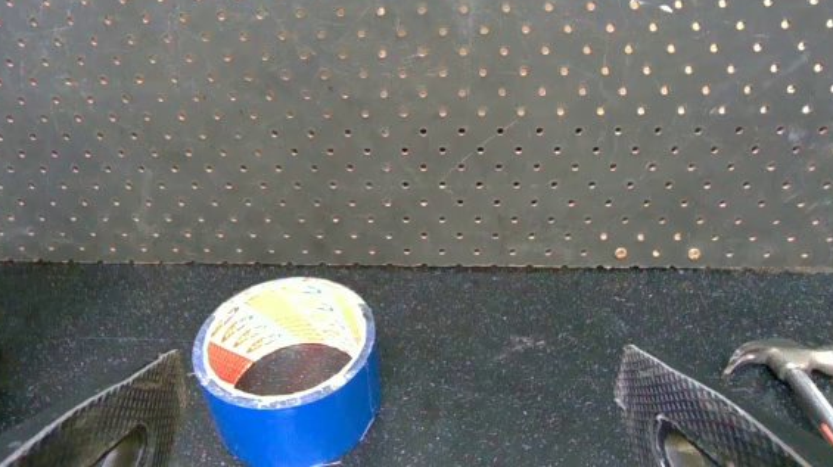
Prompt: I'd like to know the vertical offset, gripper frame, from my fingers' line to the hammer at (802, 370). Report lengths in meters. Reply in plain English.
Response: Approximately 0.127 metres down.

Prompt: Horizontal and vertical move so the jaws point at the blue tape roll at (286, 370), in meters? Reply in plain English.
Response: The move is 0.071 metres to the left and 0.149 metres down.

Prompt: Is the hammer at (802, 370) found on the right side of the jaws from the camera's view? Return a boolean.
Response: True

Prompt: How much approach distance remains between the fingertips and the hammer at (802, 370), in meters? Reply in plain English.
Response: About 0.117 metres along the axis.

